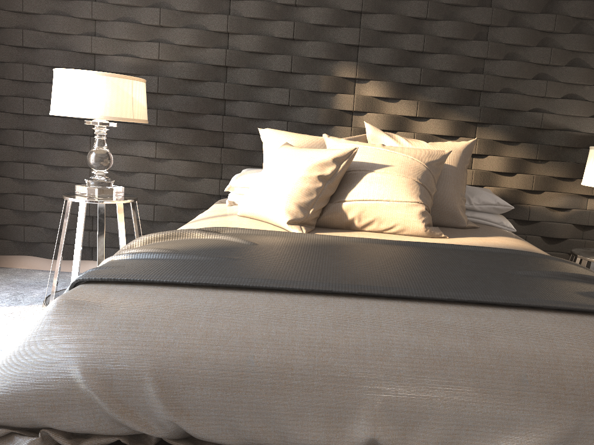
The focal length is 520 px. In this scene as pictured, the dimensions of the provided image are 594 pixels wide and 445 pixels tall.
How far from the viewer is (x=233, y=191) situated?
2.91m

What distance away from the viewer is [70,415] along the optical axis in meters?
1.24

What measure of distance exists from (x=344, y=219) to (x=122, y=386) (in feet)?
4.20

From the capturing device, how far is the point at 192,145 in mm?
3363

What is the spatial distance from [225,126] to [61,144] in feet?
3.38

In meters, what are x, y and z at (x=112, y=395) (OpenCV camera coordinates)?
(-0.41, 0.39, 1.23)

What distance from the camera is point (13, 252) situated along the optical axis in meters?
3.55

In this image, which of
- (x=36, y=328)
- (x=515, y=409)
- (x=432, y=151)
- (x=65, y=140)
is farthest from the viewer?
(x=65, y=140)

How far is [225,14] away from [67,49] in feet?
3.21

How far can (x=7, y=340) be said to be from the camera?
250 centimetres

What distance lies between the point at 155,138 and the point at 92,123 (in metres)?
0.58

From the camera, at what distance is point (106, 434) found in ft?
4.13

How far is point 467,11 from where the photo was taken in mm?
3098

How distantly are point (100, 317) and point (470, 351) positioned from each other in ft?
2.99

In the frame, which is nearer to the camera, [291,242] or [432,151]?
[291,242]

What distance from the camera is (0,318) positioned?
2.75 metres

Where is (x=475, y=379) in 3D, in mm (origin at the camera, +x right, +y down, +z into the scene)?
(425, 375, 1204)

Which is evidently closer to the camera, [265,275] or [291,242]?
[265,275]

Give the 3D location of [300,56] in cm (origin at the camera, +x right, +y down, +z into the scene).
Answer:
(3, -103, 322)

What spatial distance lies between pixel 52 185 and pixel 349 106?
192cm

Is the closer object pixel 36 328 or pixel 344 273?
pixel 36 328

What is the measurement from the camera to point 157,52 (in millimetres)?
3249

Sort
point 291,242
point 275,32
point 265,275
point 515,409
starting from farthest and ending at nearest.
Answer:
1. point 275,32
2. point 291,242
3. point 265,275
4. point 515,409
